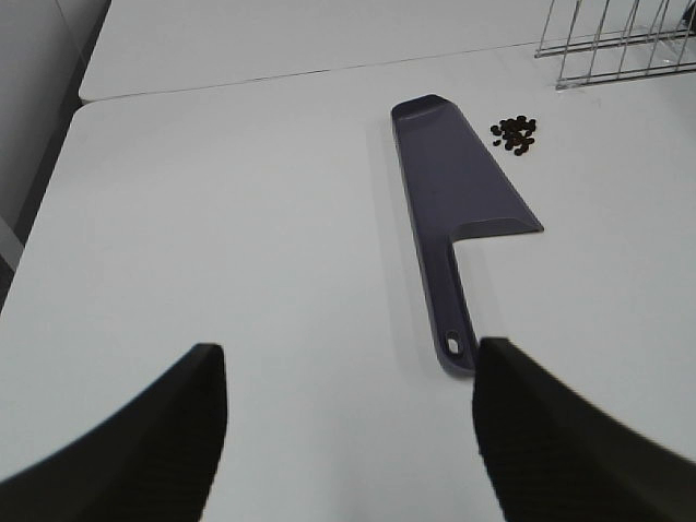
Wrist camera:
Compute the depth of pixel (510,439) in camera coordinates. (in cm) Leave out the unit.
10.1
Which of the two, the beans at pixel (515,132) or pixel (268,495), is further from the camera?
beans at pixel (515,132)
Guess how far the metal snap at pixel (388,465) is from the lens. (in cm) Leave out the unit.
not found
